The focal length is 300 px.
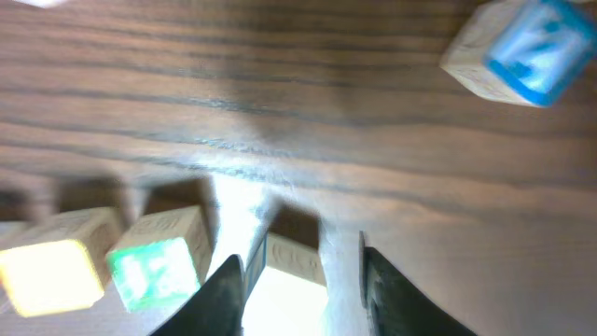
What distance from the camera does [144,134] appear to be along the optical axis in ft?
0.44

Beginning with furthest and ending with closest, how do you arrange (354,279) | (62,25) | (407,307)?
(354,279) > (62,25) > (407,307)

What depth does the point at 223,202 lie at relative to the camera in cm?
14.7

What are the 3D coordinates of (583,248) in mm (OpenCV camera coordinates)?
(162, 46, 169)

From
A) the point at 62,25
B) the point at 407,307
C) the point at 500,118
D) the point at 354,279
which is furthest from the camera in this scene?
the point at 354,279

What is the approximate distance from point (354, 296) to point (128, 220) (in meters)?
0.13

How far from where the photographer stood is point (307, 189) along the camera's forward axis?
14.8 centimetres

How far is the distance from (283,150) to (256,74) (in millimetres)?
36

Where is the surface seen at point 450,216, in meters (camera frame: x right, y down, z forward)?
(0.081, 0.026, 0.158)

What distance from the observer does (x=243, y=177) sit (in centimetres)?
14.4

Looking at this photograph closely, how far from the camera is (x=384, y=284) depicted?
7.6 centimetres

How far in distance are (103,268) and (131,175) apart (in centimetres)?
4.1

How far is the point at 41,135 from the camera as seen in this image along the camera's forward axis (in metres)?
0.13

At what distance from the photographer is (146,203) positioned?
145 millimetres

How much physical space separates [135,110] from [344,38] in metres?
0.10

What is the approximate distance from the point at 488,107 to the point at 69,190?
0.20 metres

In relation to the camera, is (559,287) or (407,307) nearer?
(407,307)

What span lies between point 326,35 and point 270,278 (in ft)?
0.34

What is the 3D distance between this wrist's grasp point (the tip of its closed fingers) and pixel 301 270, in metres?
0.04

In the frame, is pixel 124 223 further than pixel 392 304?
Yes

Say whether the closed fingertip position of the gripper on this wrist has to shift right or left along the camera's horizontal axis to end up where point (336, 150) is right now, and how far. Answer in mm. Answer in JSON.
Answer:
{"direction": "right", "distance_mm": 19}

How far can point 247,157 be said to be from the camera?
14.1cm

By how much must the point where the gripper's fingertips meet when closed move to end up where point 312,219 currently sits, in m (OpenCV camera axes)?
(0.008, -0.008, 0.058)

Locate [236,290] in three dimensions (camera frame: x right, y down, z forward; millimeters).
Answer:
(-17, 36, 88)

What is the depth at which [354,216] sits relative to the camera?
0.15m

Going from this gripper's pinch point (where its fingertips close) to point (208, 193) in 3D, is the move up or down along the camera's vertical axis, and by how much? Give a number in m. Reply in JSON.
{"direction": "up", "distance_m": 0.022}

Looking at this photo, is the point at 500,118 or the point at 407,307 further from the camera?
the point at 500,118
